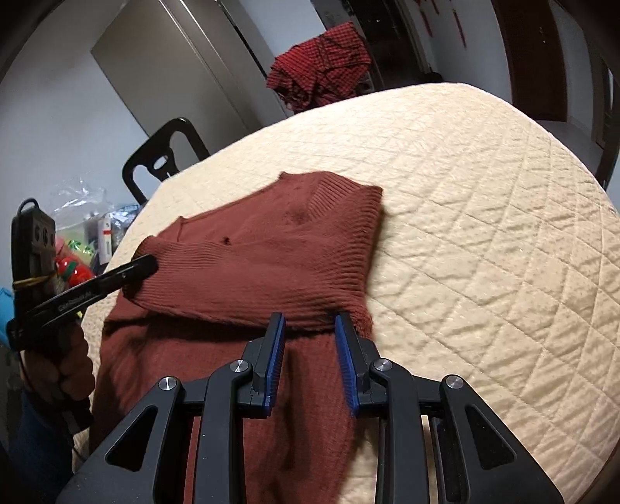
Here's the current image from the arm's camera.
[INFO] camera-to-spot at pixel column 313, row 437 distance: 3.5 inches
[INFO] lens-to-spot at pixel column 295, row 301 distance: 5.2 inches
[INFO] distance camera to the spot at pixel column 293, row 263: 6.1 inches
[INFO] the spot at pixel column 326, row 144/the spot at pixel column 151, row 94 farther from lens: the spot at pixel column 151, row 94
